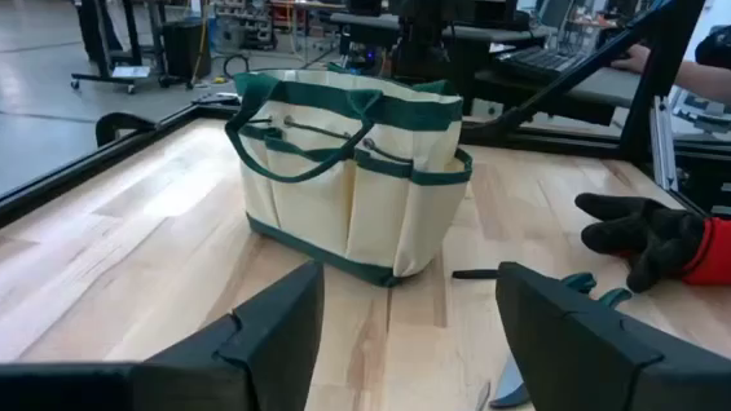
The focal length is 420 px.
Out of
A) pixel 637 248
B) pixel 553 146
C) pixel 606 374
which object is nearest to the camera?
pixel 606 374

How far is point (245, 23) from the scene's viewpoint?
4303 millimetres

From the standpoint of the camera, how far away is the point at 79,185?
46.8 cm

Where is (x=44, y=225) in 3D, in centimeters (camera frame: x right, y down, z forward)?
(-29.8, 1.9, 39.2)

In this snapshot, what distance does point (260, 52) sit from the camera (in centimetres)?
441.8

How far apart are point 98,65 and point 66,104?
514 mm

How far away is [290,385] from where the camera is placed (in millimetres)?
78

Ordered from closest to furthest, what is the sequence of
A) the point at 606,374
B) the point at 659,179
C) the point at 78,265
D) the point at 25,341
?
1. the point at 606,374
2. the point at 25,341
3. the point at 78,265
4. the point at 659,179

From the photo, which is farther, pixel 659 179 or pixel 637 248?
pixel 659 179

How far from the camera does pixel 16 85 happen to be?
12.134 feet

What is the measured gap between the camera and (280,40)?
437.8 cm

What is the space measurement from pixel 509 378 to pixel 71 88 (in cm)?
452.5

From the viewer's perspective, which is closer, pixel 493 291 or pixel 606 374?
pixel 606 374

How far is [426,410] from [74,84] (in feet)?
15.149

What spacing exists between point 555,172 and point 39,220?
624 mm

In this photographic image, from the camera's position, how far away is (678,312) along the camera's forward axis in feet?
1.115

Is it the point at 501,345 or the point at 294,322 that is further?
the point at 501,345

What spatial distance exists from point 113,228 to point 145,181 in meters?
0.103

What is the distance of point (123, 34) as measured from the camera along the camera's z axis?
384.5cm

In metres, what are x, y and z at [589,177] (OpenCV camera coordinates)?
(0.324, -0.040, 0.596)

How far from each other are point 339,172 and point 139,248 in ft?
0.659

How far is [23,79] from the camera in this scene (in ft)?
12.698

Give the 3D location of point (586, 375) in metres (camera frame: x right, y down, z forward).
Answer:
(0.037, 0.029, 0.069)
